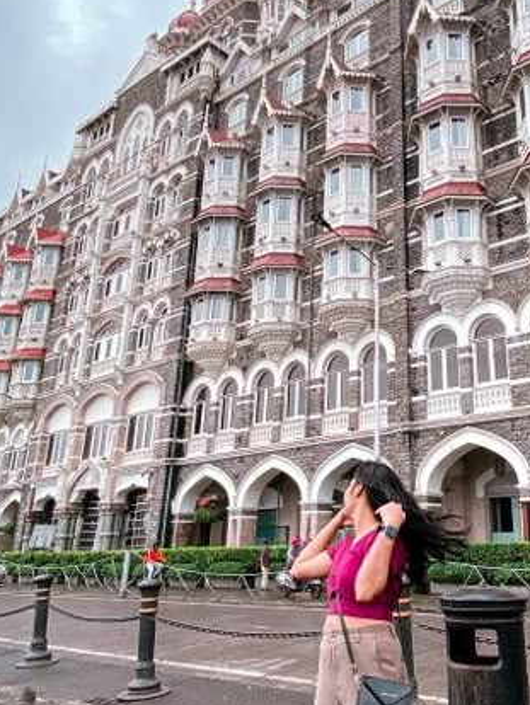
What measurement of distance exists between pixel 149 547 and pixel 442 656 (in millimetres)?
19550

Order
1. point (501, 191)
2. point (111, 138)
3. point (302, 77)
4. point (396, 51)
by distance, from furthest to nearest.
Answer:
point (111, 138) → point (302, 77) → point (396, 51) → point (501, 191)

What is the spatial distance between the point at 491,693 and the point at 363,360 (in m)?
18.9

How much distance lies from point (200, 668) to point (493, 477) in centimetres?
1315

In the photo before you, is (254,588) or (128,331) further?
(128,331)

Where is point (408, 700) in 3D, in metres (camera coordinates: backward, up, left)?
(-2.51, -1.21, -0.52)

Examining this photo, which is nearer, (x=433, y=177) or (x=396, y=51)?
(x=433, y=177)

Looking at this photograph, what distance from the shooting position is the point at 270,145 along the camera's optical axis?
89.5 feet

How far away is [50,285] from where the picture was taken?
41208 millimetres

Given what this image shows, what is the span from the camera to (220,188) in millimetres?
29372

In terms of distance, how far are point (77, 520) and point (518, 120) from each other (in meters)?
25.9

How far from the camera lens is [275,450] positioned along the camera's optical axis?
2480 centimetres

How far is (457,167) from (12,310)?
3075 cm

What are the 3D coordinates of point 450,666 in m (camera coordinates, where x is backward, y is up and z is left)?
(-4.42, -1.95, -1.19)

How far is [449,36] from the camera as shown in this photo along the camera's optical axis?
844 inches

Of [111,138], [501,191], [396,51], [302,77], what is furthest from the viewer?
[111,138]

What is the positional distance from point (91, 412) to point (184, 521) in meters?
8.46

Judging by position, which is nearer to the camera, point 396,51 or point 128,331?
point 396,51

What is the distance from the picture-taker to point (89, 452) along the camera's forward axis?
34094mm

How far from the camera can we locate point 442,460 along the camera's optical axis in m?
19.3

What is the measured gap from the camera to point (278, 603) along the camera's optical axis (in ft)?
63.3

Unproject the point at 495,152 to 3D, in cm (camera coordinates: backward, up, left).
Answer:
(-2007, 616, -703)

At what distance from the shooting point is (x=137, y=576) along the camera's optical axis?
87.6ft
